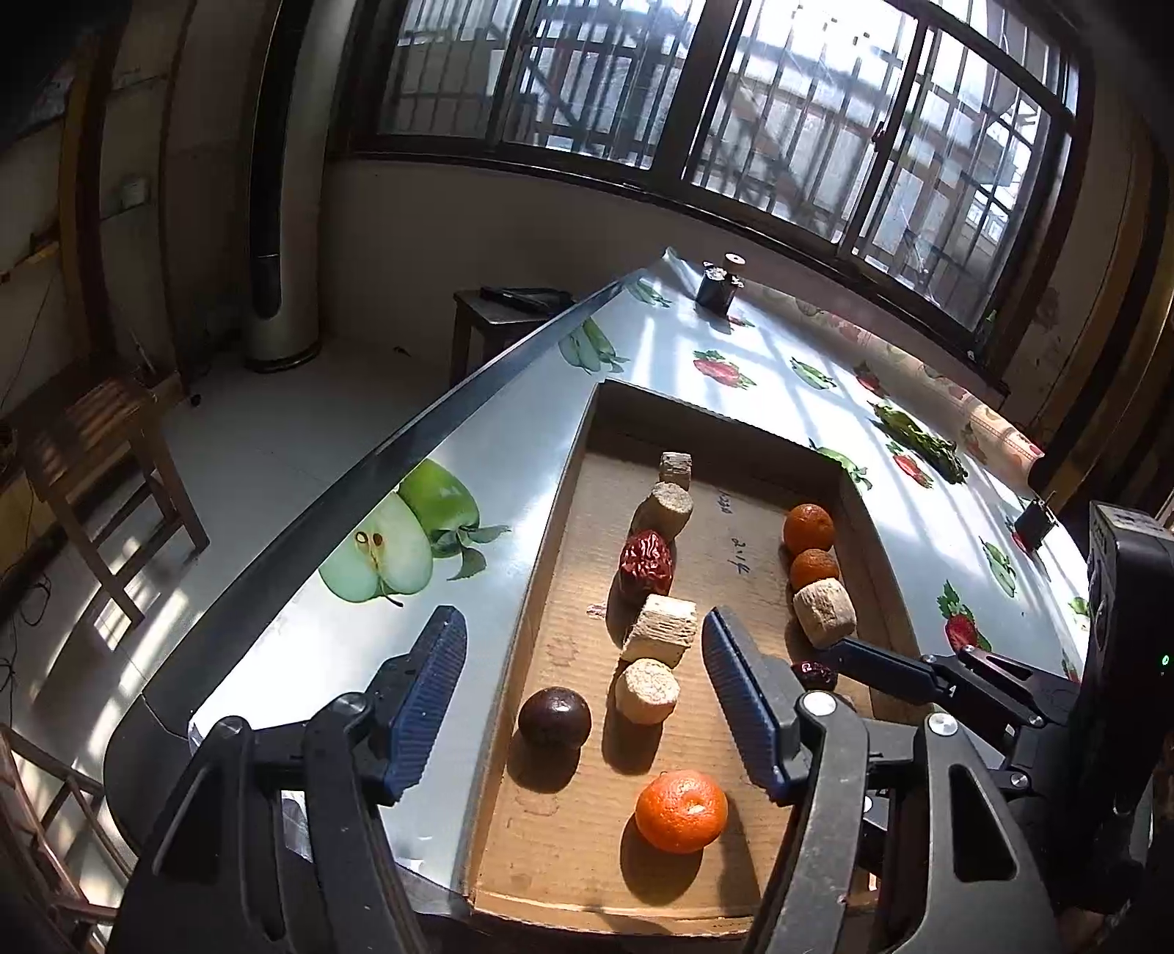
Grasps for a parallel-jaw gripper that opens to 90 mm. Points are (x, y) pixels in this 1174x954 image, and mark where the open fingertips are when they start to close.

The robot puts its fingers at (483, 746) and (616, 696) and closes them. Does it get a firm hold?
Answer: No

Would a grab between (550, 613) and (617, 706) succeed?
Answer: No

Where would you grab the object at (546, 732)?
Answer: [[547, 793], [558, 658]]

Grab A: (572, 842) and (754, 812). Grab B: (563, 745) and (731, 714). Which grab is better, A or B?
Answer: A

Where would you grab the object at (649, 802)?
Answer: [[649, 753], [688, 878]]

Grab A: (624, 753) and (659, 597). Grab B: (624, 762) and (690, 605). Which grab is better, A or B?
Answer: B

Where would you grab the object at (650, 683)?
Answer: [[592, 650], [694, 683]]

